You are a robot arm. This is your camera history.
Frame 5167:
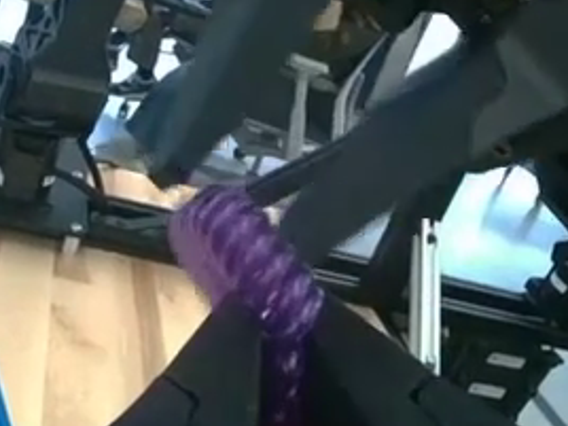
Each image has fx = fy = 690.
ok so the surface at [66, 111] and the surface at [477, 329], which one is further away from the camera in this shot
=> the surface at [477, 329]
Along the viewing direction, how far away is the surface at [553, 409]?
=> 249.8 cm or so.
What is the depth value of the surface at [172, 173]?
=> About 10.1 cm from the camera.
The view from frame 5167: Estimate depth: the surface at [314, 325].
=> About 9.1 cm from the camera.
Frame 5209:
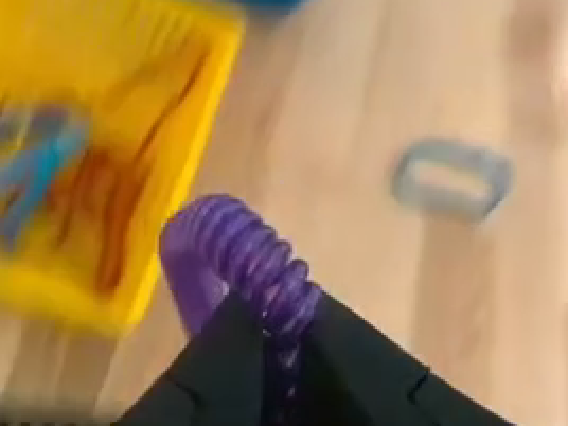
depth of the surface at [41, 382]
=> Looks like 26.1 cm.
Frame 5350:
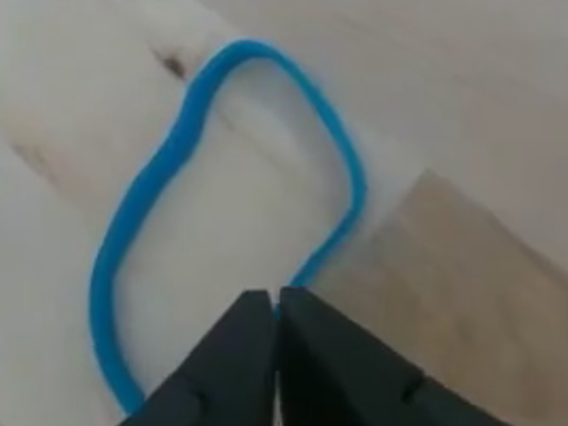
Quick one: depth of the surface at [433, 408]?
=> The surface at [433, 408] sits about 6.9 cm away.
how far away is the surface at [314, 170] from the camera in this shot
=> Maybe 12.4 cm.
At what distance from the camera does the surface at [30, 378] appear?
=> Depth: 13.1 cm.
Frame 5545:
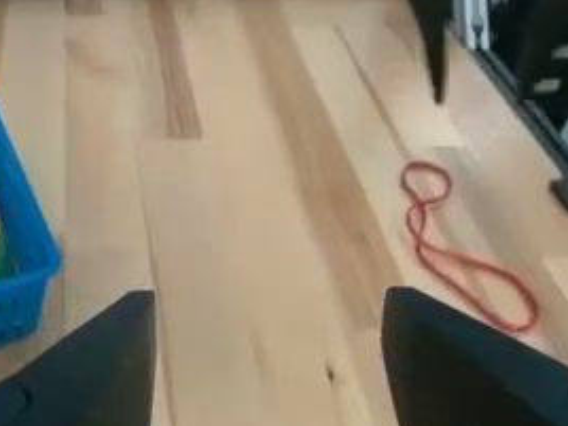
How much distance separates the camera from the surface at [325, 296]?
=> I'd say 36.3 cm.
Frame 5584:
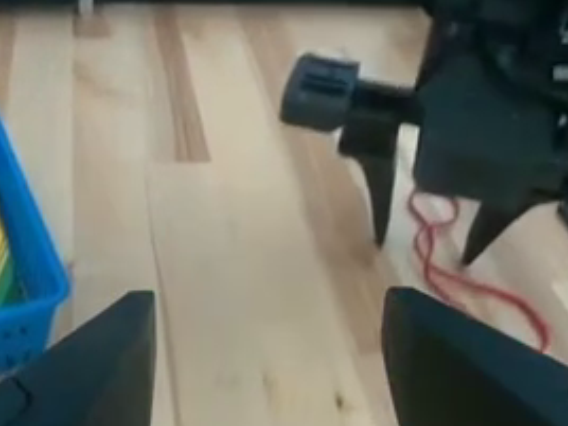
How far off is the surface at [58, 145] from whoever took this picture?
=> 43.0 cm from the camera.
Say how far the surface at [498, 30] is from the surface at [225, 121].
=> Roughly 21.9 cm.
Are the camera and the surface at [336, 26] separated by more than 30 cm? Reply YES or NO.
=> YES
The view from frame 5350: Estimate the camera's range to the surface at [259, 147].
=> The depth is 12.7 cm.
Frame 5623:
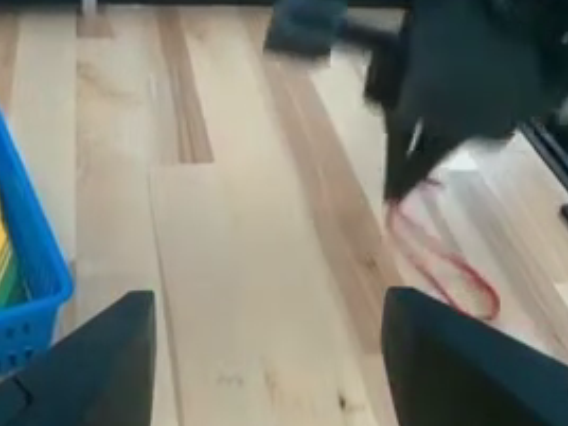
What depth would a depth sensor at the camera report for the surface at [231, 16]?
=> 58.8 cm, roughly.
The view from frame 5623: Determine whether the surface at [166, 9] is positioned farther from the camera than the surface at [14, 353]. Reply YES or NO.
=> YES
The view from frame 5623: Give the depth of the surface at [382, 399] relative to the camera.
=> 33.1 cm.
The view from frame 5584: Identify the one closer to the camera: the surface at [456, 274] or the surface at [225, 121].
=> That's the surface at [456, 274].
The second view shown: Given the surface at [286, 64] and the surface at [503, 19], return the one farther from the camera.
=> It would be the surface at [503, 19].
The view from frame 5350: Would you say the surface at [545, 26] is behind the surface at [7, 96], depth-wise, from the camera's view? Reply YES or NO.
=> NO
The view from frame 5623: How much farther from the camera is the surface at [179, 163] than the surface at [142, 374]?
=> Something like 34.4 cm.
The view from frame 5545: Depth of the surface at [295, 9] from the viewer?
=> 58.1 cm or so.
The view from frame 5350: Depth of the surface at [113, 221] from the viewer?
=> That's 13.1 cm.
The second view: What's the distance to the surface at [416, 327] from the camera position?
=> It's about 34.2 cm away.
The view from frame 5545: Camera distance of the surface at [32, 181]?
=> The surface at [32, 181] sits about 38.7 cm away.
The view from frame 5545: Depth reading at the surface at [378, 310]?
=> Estimated at 36.1 cm.
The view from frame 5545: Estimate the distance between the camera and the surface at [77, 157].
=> It's 40.6 cm away.
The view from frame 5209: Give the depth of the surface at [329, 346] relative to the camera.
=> Roughly 8.4 cm from the viewpoint.
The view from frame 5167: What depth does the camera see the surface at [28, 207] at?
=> Roughly 56.7 cm from the viewpoint.
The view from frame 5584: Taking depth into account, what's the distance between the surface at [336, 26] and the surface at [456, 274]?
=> Just about 28.6 cm.
